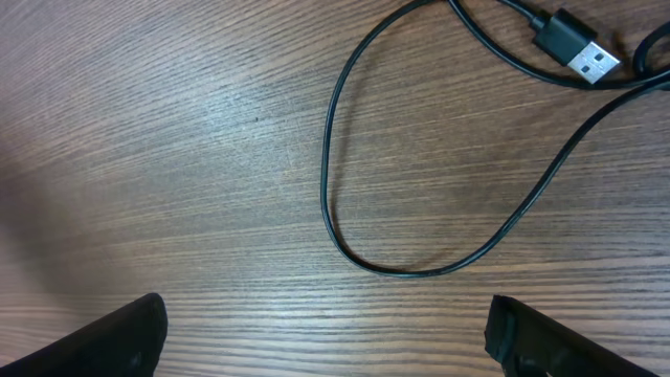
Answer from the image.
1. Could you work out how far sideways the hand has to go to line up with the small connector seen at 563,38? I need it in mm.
right by 88
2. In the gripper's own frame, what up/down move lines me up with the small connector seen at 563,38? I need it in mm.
up by 70
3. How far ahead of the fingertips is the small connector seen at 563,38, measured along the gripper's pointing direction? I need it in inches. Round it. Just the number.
3
